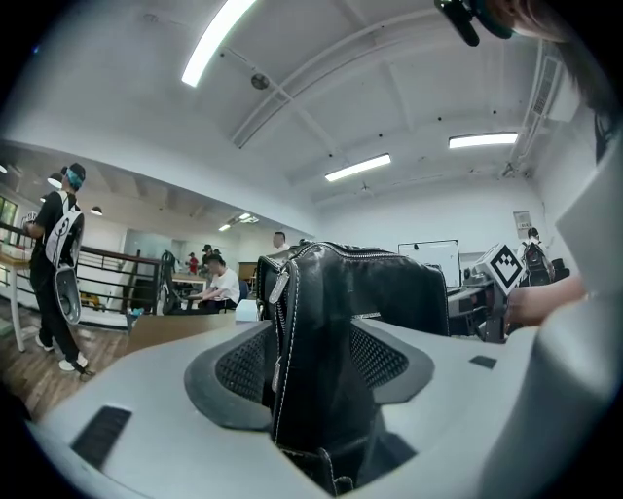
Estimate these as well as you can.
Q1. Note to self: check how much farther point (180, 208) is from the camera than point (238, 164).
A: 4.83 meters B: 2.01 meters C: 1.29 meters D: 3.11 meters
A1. B

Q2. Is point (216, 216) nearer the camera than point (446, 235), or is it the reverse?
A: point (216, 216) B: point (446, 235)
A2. B

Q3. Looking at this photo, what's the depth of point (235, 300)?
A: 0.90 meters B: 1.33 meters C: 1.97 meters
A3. C

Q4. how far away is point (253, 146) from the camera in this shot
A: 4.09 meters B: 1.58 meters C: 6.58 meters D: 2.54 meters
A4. D

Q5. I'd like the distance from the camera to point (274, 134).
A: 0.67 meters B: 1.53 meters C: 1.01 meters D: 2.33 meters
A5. D

